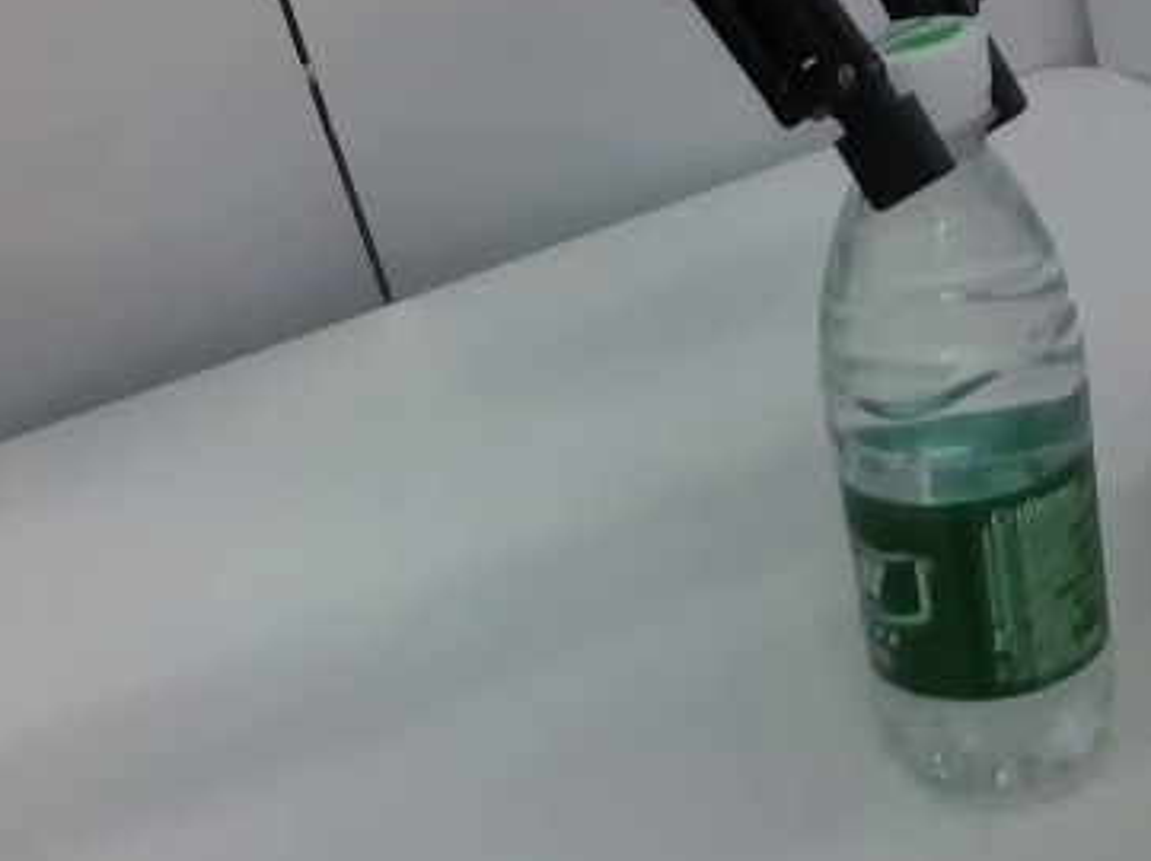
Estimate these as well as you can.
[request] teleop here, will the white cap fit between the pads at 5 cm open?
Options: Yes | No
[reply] Yes
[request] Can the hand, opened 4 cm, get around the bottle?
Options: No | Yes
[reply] No
